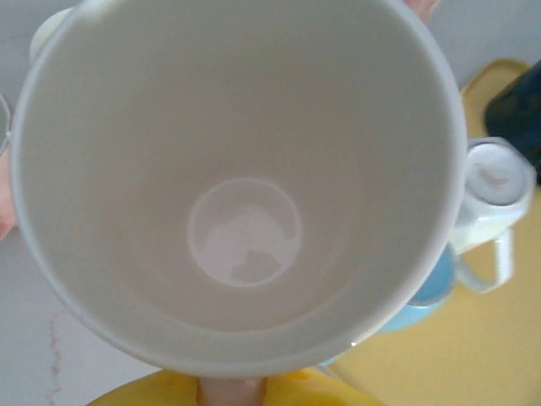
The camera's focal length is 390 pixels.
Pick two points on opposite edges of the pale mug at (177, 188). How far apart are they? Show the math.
Real size: about 7.7 cm
Endpoints: (13, 188), (462, 188)
Apparent size = 462 - 13 = 449 px
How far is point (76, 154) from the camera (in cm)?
8.5
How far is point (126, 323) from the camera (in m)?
0.07
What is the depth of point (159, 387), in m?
0.08
